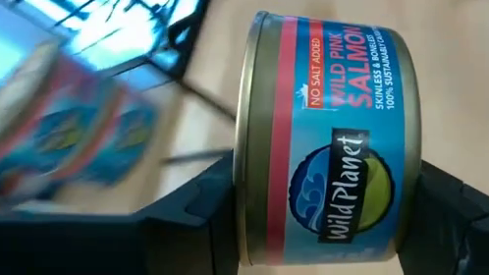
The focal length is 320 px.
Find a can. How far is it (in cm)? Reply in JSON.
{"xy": [328, 155], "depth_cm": 7.2}
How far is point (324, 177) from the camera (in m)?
0.072
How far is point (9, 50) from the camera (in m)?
3.171
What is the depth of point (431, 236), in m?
0.070
